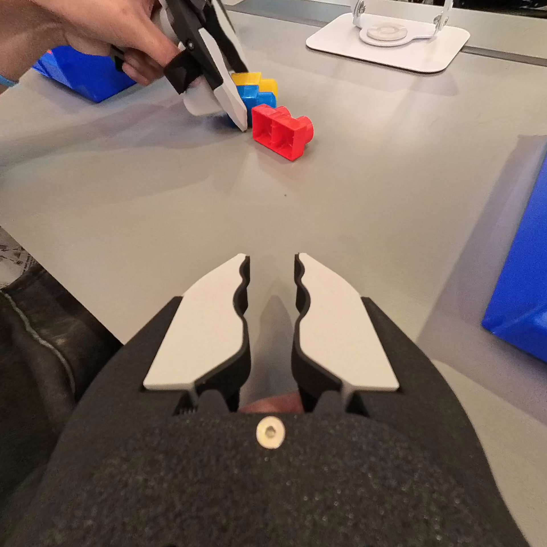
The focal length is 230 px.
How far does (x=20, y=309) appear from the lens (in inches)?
10.19

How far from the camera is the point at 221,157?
0.860ft

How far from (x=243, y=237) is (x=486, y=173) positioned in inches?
9.76

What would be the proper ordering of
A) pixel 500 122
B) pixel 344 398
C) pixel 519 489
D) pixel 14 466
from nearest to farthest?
pixel 344 398 < pixel 519 489 < pixel 14 466 < pixel 500 122

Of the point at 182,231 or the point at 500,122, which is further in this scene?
the point at 500,122

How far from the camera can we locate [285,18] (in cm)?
45.4

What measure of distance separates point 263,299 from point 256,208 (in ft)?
0.313

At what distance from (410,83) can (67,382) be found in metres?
0.521

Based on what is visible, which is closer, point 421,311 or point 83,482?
point 83,482

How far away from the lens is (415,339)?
0.157 metres

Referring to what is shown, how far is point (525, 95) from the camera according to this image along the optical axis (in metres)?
0.285

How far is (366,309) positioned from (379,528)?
0.060m

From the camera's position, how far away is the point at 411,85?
12.29 inches

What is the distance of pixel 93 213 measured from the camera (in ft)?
0.757

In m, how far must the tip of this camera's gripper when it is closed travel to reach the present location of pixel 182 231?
0.113

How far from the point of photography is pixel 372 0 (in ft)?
1.557

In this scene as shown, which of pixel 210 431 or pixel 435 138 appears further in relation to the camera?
pixel 435 138

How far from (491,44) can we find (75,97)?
25.23 inches

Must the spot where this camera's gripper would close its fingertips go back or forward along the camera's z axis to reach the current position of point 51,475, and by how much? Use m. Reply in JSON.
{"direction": "back", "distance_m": 0.098}

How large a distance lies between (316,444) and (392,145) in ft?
0.983

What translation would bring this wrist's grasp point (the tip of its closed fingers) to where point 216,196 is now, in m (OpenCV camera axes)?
(-0.058, -0.069, 0.090)

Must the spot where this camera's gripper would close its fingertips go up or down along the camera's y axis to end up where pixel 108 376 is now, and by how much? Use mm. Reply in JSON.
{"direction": "down", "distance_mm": 38}

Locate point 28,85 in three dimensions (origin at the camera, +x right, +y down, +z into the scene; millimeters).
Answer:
(-400, -307, 374)

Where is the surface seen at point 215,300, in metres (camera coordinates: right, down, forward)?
(-0.023, 0.011, 0.091)

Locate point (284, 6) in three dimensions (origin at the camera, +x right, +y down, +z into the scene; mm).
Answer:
(23, -570, 489)

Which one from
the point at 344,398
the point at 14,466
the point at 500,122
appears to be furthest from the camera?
the point at 500,122

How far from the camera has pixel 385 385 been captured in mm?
62
